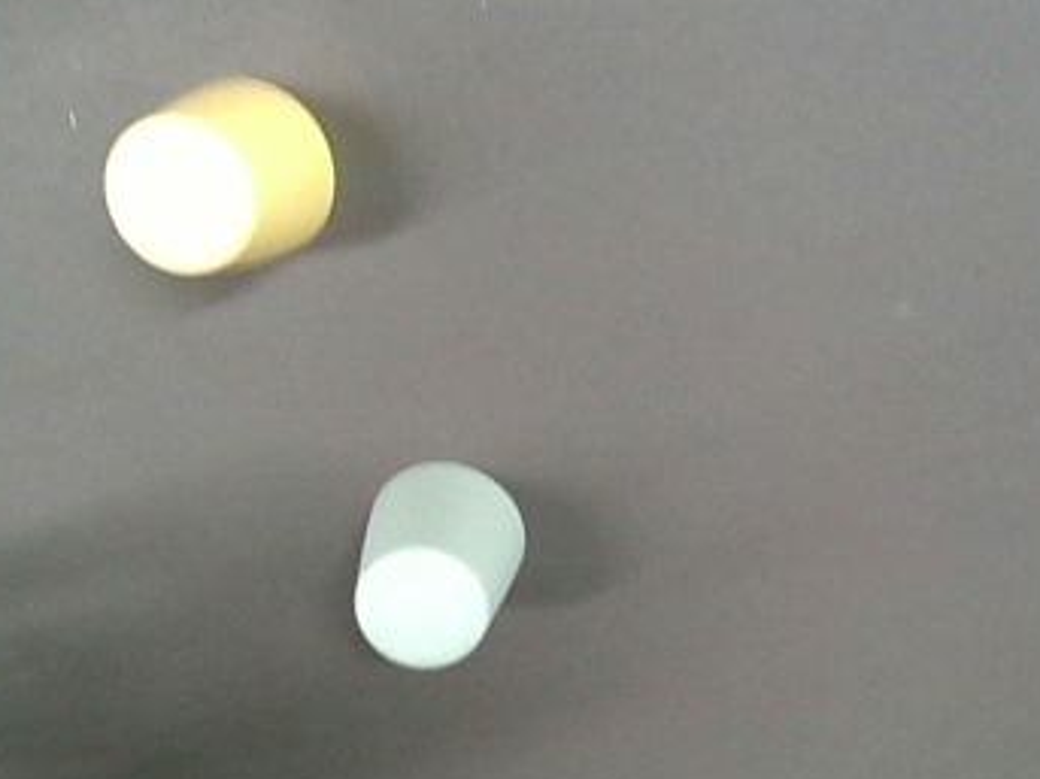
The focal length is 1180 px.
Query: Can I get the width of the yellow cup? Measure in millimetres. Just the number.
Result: 68
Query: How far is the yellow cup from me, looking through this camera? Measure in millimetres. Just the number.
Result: 428
